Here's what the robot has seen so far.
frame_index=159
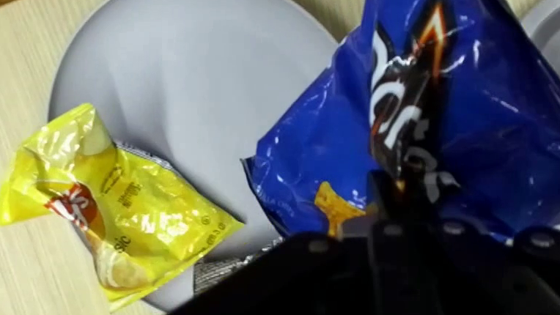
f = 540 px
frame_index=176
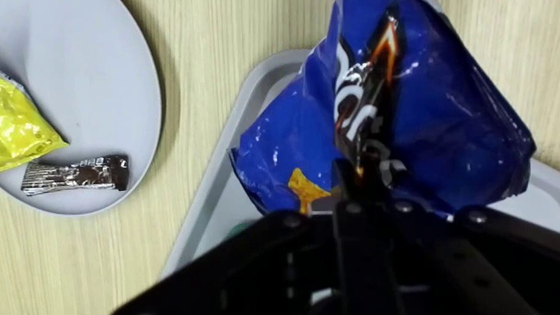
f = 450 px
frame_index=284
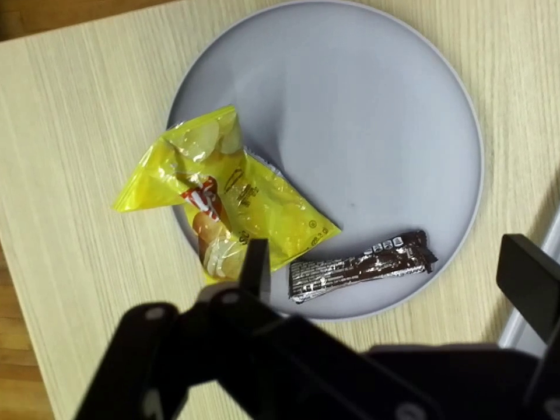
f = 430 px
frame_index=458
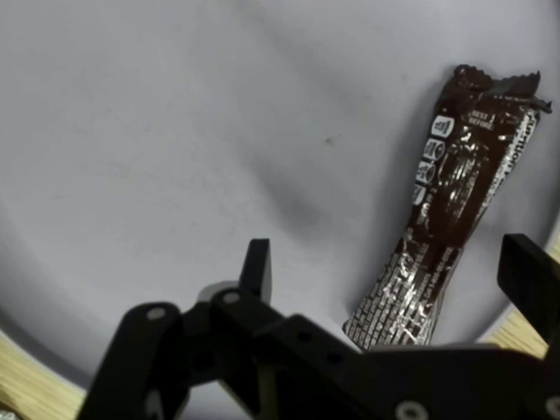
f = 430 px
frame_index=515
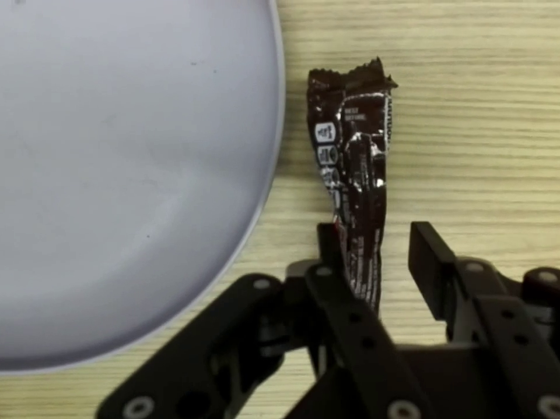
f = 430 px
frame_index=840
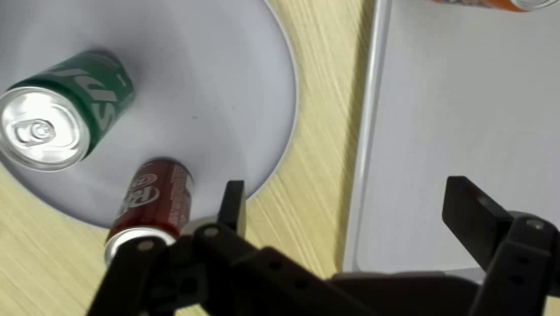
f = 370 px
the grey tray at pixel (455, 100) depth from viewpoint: 37 centimeters
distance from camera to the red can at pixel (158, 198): 29 centimeters
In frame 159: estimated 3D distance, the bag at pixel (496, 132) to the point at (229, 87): 26 centimeters
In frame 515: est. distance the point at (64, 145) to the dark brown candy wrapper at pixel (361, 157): 12 centimeters
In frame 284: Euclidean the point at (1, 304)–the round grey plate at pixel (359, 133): 172 centimeters
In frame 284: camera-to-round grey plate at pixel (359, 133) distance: 35 centimeters
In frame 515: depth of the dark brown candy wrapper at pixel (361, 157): 15 centimeters
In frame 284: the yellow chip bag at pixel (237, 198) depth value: 34 centimeters
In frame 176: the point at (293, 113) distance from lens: 18 centimeters
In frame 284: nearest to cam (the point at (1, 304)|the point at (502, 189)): the point at (502, 189)
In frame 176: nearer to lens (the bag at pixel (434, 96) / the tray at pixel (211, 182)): the bag
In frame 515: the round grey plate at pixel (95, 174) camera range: 19 centimeters
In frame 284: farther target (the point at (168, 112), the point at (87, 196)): the point at (87, 196)
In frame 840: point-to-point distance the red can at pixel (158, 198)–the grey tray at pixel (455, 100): 29 centimeters
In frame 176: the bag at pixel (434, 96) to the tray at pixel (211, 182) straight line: 31 centimeters
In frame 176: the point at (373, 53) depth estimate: 15 centimeters
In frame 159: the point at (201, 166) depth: 40 centimeters
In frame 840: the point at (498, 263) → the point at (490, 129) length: 34 centimeters
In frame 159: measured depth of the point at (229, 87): 38 centimeters
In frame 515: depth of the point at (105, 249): 20 centimeters
